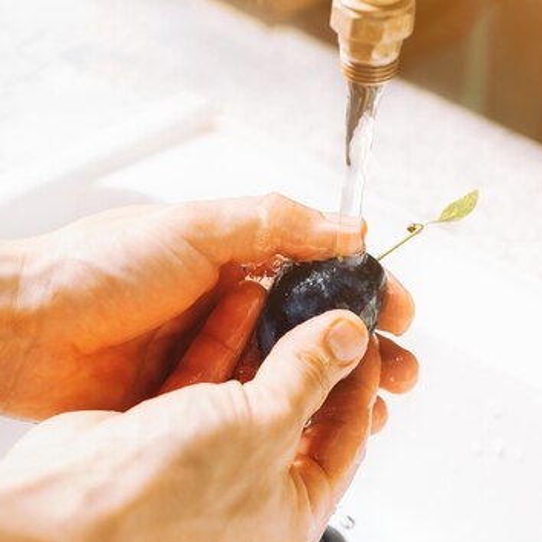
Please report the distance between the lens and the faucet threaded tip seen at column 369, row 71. 80.8 cm
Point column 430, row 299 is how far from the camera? 107.1 cm
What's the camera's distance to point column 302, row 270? 91.5 cm
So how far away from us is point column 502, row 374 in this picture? 102.3 cm
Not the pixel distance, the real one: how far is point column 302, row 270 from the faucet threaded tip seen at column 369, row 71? 13.3 cm
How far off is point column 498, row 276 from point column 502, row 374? 9.2 cm
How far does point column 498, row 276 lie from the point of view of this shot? 110.0 cm
